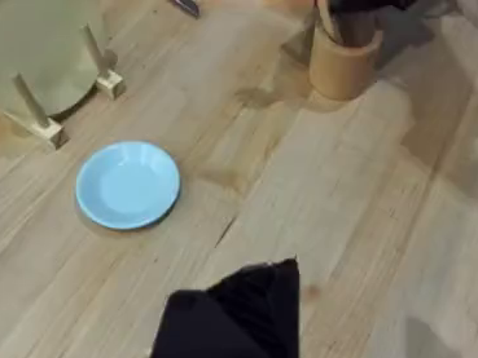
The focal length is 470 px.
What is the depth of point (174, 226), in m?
0.37
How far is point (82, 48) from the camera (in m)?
0.37
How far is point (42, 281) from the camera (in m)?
0.34
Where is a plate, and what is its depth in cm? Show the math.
Position in the image: (127, 179)
Edges: (77, 185), (179, 185)
Size in pixels = 179 - 77 = 102 px
Real size ~ 7.7 cm
Depth = focal length * real size / size in pixels = 470 * 7.7 / 102 = 35.5 cm
